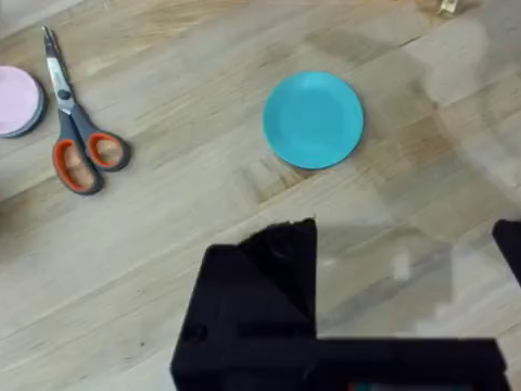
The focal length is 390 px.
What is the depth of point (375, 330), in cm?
42.6
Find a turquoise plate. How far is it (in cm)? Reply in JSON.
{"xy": [314, 120], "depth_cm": 45.5}
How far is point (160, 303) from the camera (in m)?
0.427
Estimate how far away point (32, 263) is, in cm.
43.2
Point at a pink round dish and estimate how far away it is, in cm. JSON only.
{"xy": [3, 100], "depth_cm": 44.8}
